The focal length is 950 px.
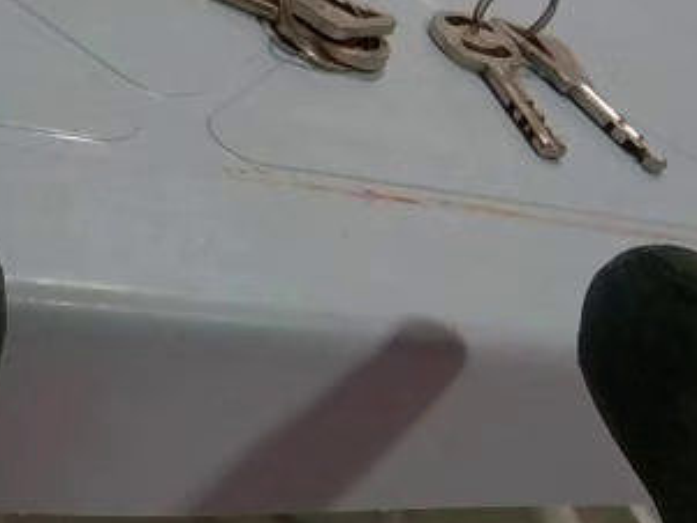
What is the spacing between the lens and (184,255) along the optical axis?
129 millimetres

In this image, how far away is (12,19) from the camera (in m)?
0.16

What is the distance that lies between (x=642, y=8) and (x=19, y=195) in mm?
243

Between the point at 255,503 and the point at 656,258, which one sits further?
the point at 255,503

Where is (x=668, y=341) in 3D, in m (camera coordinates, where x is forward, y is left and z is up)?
(0.093, -0.030, -0.007)

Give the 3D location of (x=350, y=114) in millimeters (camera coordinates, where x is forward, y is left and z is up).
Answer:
(181, 0, 29)

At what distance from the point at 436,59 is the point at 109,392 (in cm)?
12.5

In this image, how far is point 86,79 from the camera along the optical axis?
15.4 cm

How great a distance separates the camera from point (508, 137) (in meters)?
0.20

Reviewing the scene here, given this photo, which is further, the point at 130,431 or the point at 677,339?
the point at 130,431

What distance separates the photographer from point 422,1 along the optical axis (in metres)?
0.24

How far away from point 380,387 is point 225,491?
0.095 feet

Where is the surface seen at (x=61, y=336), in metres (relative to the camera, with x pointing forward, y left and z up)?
(0.117, 0.037, -0.010)

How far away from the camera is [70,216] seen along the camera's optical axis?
4.95 inches

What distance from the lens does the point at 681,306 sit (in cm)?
9.1

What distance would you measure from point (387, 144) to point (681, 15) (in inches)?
7.33

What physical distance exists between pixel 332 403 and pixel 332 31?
86mm

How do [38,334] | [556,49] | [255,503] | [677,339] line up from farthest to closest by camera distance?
[556,49] > [255,503] > [38,334] > [677,339]

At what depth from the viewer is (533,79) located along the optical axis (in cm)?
22.9

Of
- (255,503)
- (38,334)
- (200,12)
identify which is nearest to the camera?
(38,334)

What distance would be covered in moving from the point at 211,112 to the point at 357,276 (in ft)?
0.14

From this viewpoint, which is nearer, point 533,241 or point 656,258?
point 656,258

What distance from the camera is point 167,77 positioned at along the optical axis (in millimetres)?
166
